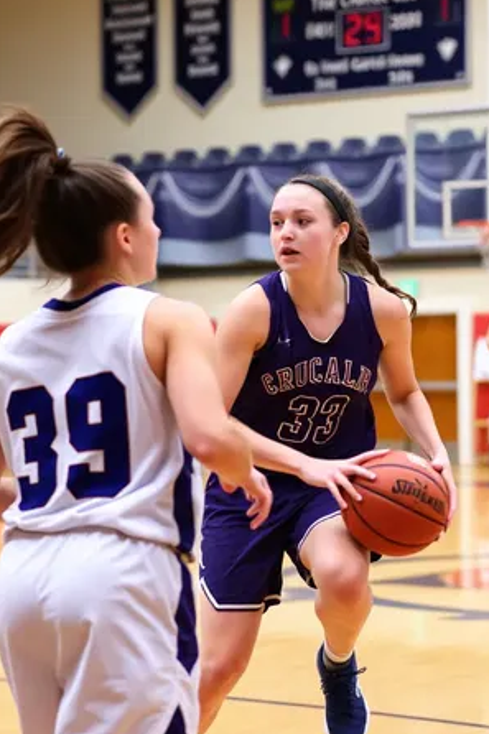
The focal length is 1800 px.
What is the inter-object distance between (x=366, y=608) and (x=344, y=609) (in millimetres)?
79

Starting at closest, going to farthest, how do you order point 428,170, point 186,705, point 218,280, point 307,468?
1. point 186,705
2. point 307,468
3. point 428,170
4. point 218,280

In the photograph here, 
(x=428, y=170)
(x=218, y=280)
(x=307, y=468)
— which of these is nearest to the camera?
(x=307, y=468)

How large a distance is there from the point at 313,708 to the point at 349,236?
2199 millimetres

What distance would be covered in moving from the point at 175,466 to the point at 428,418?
188cm

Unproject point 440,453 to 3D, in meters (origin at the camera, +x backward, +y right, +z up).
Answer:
(-4.55, 0.49, -0.22)

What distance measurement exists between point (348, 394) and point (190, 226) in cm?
1752

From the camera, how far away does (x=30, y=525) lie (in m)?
2.93

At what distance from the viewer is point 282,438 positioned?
465cm

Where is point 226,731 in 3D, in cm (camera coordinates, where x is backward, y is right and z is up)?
(-599, -6, -122)

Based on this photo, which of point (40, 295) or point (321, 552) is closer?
point (321, 552)

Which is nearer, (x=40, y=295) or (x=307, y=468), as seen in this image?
(x=307, y=468)

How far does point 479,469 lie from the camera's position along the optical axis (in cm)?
1982

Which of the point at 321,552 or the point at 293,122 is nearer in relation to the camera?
the point at 321,552

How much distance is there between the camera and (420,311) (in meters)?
21.0

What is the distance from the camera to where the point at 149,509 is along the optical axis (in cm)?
288

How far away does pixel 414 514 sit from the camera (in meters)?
4.35

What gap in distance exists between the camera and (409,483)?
4351 millimetres

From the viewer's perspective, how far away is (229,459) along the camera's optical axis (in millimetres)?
2827

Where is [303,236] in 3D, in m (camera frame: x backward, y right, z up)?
(-4.58, 0.15, 0.33)

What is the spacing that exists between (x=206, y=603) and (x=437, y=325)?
1668cm

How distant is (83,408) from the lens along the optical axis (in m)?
2.91

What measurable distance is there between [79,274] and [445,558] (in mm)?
8498
